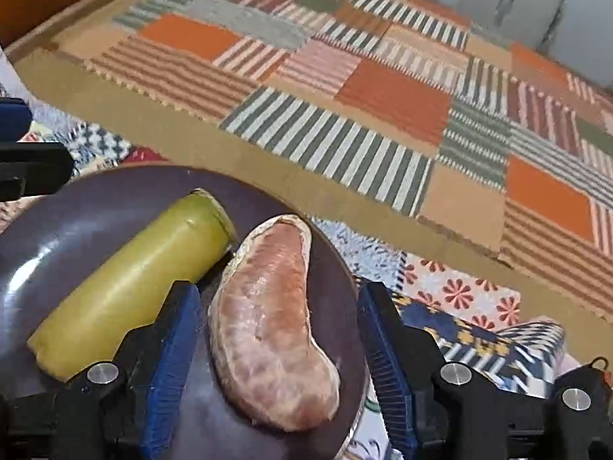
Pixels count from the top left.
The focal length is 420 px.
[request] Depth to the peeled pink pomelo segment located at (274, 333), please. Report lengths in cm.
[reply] 17 centimeters
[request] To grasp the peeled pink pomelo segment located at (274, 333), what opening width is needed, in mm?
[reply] 44 millimeters
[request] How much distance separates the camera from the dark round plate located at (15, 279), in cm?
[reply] 18 centimeters
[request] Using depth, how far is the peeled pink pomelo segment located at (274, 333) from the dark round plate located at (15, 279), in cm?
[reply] 13 centimeters
